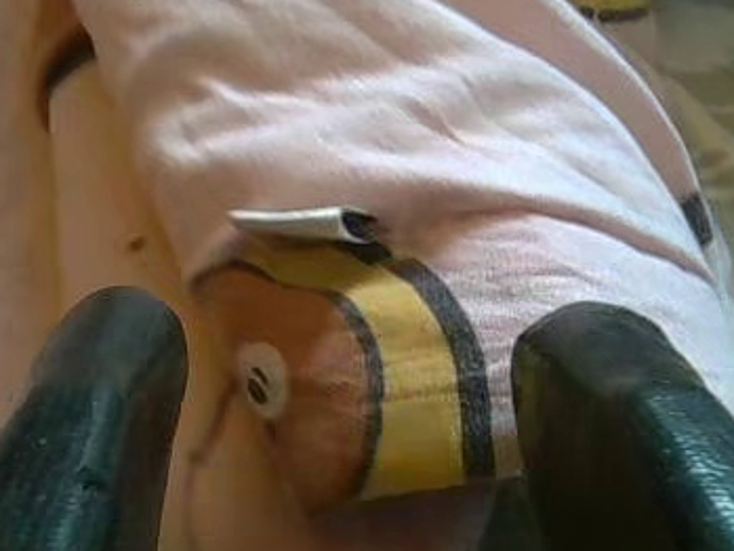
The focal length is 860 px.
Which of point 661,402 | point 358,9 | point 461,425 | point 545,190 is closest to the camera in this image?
point 661,402

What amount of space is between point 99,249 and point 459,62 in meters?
0.085

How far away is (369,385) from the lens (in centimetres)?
12.9

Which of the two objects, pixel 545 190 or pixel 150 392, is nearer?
pixel 150 392

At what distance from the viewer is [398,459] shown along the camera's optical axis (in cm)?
12.5

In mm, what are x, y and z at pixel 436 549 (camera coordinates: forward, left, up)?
(144, -11, -47)

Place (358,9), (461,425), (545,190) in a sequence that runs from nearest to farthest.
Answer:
1. (461,425)
2. (545,190)
3. (358,9)

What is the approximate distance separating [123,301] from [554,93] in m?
0.099

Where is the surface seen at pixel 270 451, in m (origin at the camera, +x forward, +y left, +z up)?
(0.144, 0.017, -0.030)

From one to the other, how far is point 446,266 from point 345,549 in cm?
5.1

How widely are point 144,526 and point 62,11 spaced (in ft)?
0.588

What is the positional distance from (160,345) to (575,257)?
7.4cm

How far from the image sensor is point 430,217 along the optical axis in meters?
0.144

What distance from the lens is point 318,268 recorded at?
0.141 metres

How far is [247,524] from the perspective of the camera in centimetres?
14.8

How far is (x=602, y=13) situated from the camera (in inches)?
10.46

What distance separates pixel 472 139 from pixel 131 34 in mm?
75

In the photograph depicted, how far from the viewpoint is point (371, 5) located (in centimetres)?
16.9

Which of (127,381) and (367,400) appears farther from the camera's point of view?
(367,400)

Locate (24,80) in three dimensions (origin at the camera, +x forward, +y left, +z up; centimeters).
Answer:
(23.0, 9.6, 5.4)

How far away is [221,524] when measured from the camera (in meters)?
0.150

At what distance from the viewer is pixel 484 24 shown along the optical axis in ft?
0.584

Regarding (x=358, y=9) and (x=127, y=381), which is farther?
(x=358, y=9)
